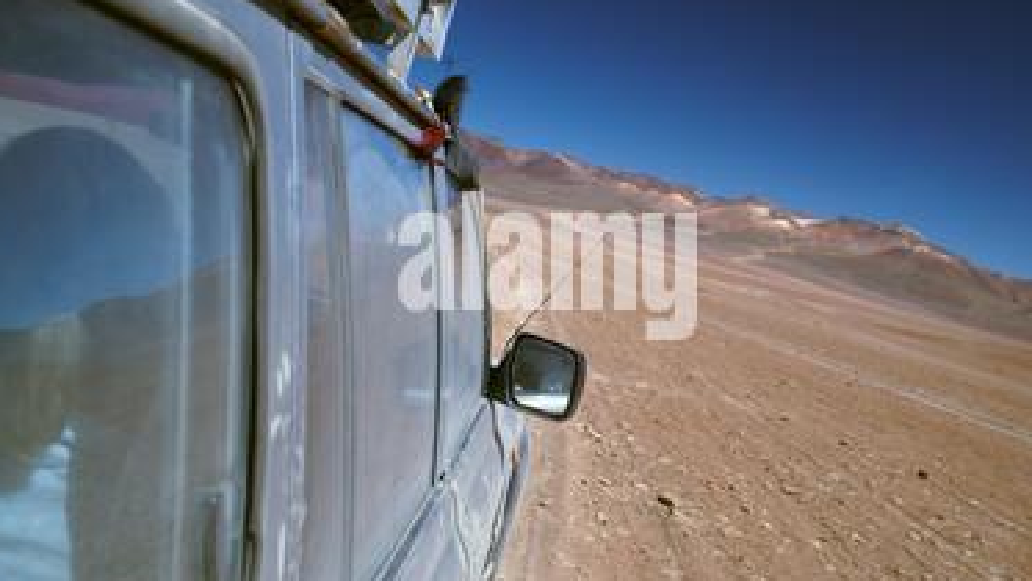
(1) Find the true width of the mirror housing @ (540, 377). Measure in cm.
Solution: 23.0cm.
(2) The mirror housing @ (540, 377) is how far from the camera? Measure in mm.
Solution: 2336mm.
